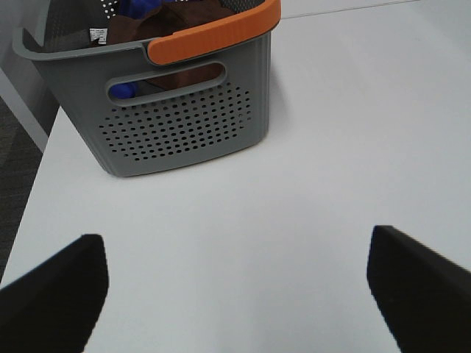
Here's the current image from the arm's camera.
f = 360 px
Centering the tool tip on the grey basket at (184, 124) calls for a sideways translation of 5.2cm to the left.
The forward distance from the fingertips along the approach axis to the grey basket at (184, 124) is 30.1cm.
